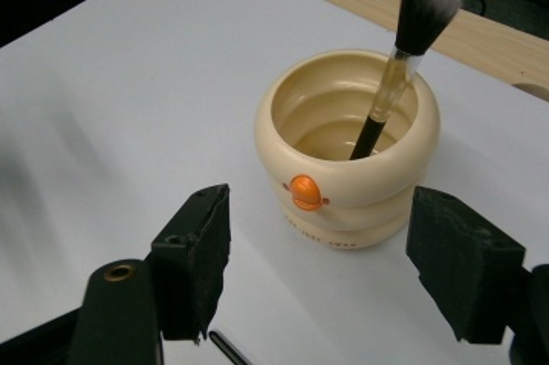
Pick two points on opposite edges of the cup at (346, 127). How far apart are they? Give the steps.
Real size ≈ 12.1 cm
Edge pixels: (305, 234), (375, 53)
Apparent size = sqrt((375 - 305)^2 + (234 - 53)^2) = 194 px
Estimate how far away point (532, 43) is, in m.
0.332
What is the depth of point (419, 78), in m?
0.182
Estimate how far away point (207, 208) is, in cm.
8.4
